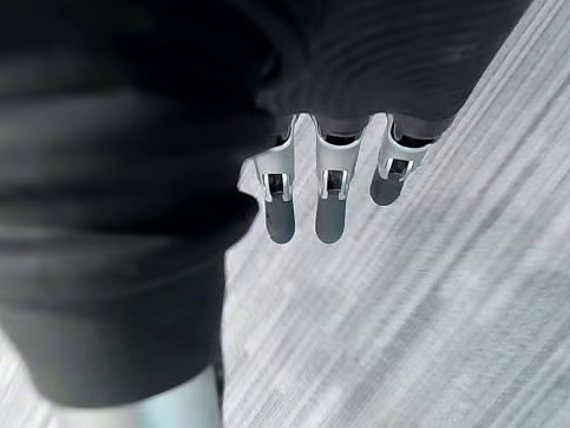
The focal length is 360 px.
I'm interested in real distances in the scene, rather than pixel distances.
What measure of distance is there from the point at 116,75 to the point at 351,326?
1.834 feet

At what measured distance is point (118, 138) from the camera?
0.148 feet

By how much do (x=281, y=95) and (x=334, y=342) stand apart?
1.814 ft

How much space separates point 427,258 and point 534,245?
135 mm

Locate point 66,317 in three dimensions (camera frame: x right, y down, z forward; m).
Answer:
(-0.028, 0.013, 0.047)

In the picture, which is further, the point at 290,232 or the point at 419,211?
the point at 419,211

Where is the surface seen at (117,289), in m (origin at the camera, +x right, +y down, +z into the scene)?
(-0.022, 0.010, 0.049)

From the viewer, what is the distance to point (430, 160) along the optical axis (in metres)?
0.540

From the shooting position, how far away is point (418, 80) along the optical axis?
0.069 m

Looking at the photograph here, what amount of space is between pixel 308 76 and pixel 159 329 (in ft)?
0.156

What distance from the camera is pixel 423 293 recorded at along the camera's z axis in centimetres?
50.3

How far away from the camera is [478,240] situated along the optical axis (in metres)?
0.479

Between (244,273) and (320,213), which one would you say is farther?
(244,273)

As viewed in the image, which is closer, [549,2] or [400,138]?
[400,138]

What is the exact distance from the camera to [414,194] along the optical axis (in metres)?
0.541

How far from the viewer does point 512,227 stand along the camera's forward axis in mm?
461

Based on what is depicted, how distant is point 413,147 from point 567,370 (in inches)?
18.21

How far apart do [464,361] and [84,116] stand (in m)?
0.537

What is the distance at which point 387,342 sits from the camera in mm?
516

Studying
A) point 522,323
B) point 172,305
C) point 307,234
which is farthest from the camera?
point 307,234

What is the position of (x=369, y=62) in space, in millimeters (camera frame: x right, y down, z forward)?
(15, -26, 62)

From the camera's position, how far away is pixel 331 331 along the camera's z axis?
568 mm

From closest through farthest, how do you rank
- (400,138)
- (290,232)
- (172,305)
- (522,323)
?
(172,305) < (400,138) < (290,232) < (522,323)
